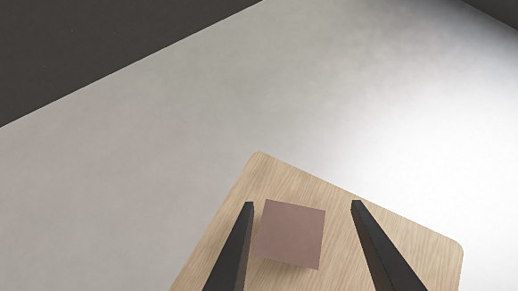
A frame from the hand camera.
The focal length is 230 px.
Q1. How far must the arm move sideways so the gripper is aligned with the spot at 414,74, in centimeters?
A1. 23.7 cm to the right

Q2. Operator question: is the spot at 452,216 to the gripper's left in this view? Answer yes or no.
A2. no

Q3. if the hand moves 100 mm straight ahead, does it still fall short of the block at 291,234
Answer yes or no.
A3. no

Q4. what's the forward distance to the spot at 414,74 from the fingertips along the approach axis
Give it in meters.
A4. about 0.338 m

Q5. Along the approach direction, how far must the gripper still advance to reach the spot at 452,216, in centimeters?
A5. about 12.8 cm

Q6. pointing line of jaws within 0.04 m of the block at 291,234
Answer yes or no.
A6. no

